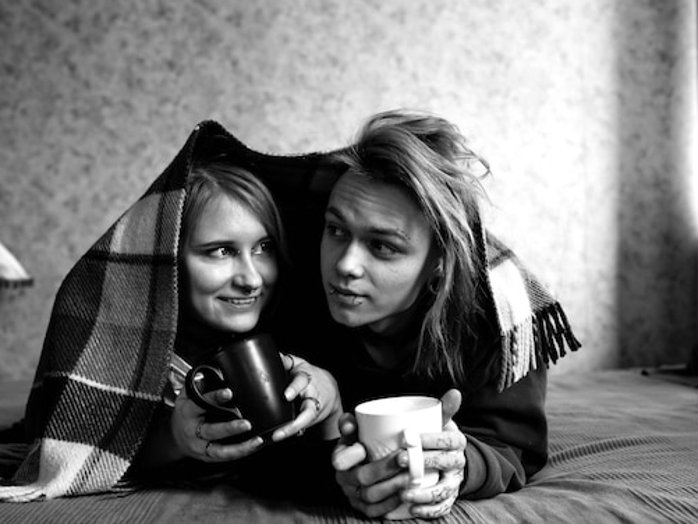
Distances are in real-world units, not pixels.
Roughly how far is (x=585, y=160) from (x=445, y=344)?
6.27 ft

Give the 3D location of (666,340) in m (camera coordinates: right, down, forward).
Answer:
(1.19, 0.30, 2.78)

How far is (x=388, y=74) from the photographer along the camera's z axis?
8.66 feet

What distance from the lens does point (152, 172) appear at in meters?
2.60

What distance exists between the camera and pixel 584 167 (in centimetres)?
273

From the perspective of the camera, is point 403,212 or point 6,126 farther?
point 6,126

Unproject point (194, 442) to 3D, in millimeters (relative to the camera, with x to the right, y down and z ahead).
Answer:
(-196, 228, 928)

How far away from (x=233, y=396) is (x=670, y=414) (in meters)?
0.94

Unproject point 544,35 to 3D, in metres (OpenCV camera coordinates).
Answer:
(0.71, -0.82, 2.71)

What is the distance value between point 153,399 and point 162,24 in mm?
1893

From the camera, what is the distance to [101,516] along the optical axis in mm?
865

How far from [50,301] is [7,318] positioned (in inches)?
6.5

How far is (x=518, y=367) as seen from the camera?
1.03 meters

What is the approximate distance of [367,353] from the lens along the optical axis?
1131 mm

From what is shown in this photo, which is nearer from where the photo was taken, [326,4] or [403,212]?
[403,212]

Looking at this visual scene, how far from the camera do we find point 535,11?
2.70 metres

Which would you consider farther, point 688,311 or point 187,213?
point 688,311

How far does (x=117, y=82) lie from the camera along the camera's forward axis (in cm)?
257

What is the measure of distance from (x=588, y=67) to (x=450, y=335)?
201 cm

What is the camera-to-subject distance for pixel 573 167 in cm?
272

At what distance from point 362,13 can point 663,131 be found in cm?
118
